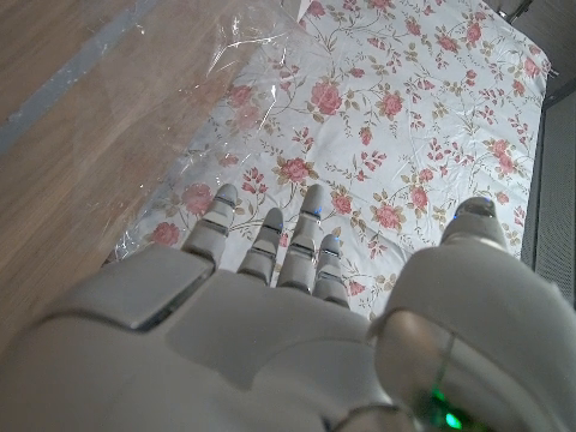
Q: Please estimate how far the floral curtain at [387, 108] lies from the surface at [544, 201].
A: 1.344 m
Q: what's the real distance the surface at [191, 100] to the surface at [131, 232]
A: 0.239 m
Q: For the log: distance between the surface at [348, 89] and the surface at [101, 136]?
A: 0.553 m
